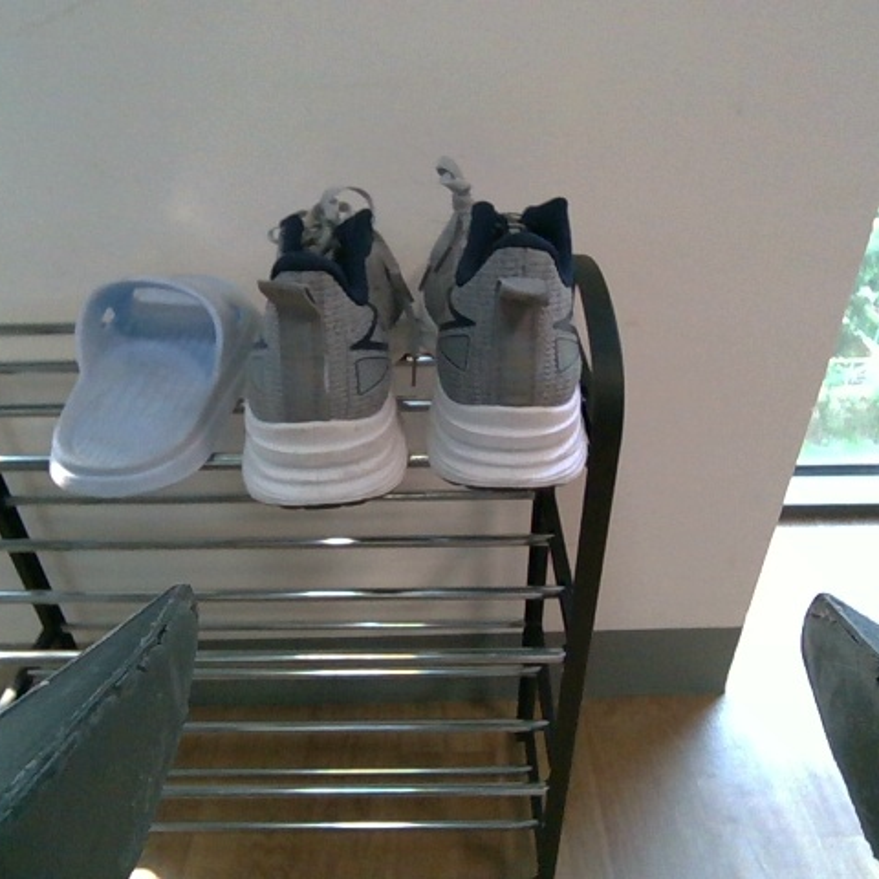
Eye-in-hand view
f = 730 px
Is the shoe rack at (597, 460) at a distance of less than 37 centimeters from the tips of the gripper fingers? Return JSON.
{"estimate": true}
